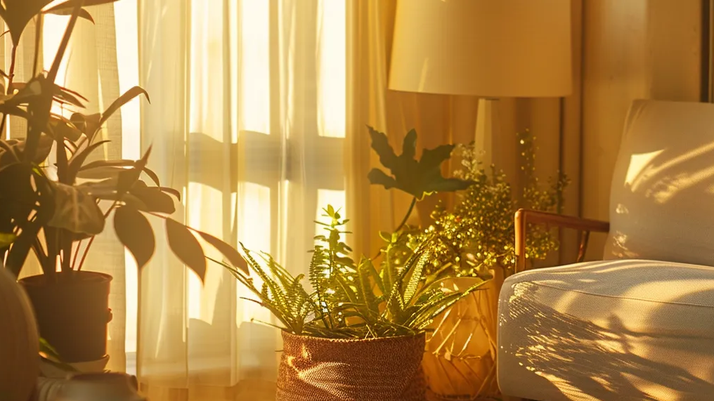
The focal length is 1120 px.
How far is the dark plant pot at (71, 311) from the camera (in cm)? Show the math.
Edge pixels: (65, 271), (65, 362)
Real span ≈ 15.0 cm
Span in pixels = 362 − 271 = 91 px
Distance from the camera = focal length × real span ÷ span in pixels = 1120 × 15.0 ÷ 91 = 184.6 cm
